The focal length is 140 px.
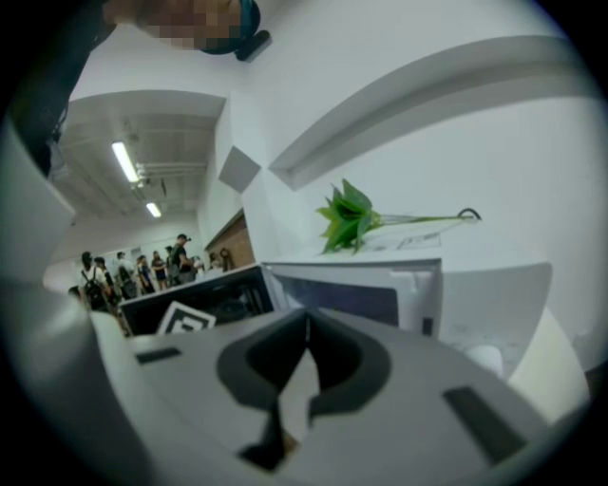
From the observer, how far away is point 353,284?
16.0 centimetres

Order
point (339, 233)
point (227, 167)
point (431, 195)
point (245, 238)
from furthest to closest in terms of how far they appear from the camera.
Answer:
point (245, 238), point (227, 167), point (431, 195), point (339, 233)

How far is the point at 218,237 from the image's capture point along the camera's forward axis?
2.72 meters

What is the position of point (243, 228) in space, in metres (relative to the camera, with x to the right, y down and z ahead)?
(-0.771, -0.142, 1.660)

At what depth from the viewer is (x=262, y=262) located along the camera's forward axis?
0.33 meters

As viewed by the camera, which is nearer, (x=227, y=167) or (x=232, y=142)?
(x=232, y=142)

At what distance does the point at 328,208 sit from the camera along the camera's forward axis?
27.1 cm

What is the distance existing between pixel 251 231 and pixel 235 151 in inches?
20.75

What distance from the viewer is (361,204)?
10.27 inches

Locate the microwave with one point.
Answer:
[381,294]

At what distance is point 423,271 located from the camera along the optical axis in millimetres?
101

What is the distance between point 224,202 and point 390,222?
1.86 metres

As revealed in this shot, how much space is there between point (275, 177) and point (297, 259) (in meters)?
0.68

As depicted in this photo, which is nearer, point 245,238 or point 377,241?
point 377,241

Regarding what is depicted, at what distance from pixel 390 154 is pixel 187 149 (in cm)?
348.8

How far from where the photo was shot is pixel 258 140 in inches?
28.54

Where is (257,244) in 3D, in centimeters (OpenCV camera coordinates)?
(-32.9, 3.0, 93.3)

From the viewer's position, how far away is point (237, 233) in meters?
1.86
